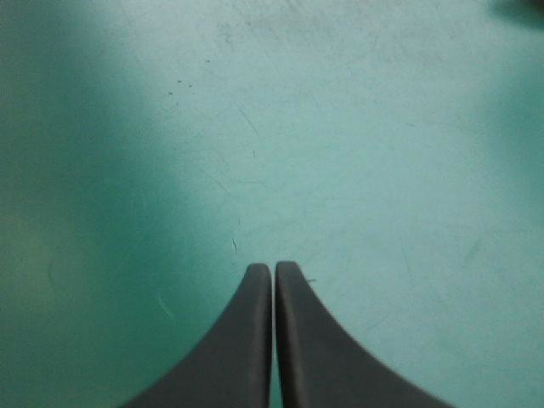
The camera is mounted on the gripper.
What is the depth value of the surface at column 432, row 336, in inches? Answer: 9.2 inches
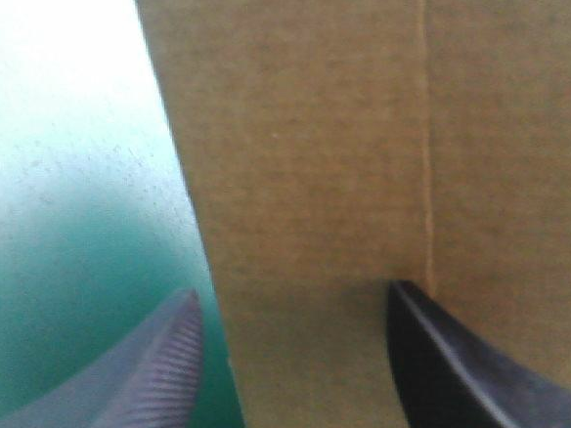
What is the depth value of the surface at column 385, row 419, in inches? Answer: 5.4 inches
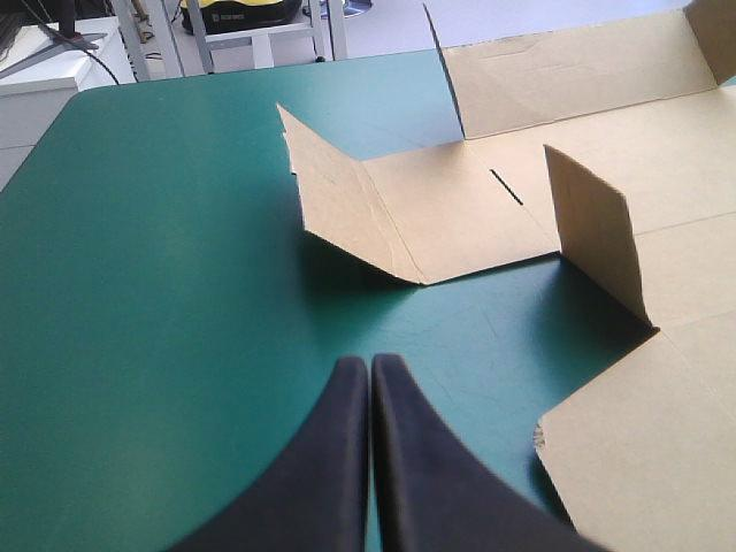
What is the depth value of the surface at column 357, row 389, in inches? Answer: 3.9 inches
